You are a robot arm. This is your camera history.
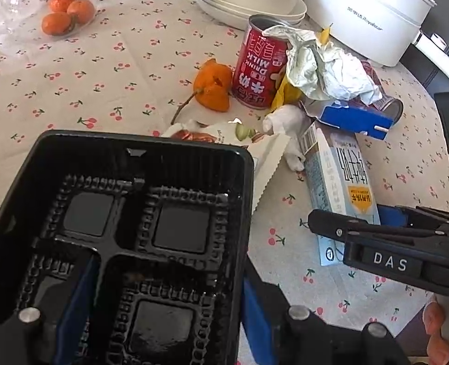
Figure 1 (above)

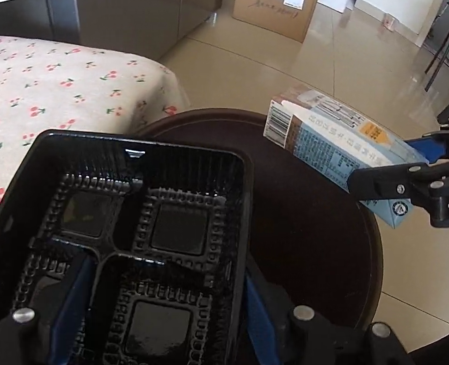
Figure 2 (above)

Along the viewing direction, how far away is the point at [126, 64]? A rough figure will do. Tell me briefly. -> Looks like 25 centimeters.
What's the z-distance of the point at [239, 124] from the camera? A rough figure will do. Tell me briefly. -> Close to 28 centimeters.
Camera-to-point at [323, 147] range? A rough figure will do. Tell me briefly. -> The camera is 17 centimeters from the point at [323, 147].
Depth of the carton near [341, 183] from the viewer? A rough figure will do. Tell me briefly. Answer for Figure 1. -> Its depth is about 21 centimeters.
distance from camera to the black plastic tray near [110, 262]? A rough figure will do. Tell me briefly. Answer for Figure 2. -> Around 11 centimeters.
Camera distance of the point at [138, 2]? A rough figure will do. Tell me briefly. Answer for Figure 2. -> Close to 48 centimeters.
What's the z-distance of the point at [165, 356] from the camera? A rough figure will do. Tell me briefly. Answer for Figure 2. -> The camera is 10 centimeters from the point at [165, 356].
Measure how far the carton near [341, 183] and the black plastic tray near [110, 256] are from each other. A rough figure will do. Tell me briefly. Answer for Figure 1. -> Around 18 centimeters, point to point.
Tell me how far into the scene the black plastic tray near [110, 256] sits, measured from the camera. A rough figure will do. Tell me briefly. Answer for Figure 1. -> Close to 11 centimeters.
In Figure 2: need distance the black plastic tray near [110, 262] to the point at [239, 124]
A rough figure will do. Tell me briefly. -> approx 21 centimeters
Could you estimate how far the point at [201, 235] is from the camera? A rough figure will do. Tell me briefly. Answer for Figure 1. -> It's roughly 13 centimeters from the lens.
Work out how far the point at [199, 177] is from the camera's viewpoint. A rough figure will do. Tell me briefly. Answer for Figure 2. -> Around 14 centimeters.
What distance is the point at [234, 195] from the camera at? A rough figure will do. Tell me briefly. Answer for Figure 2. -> About 14 centimeters.
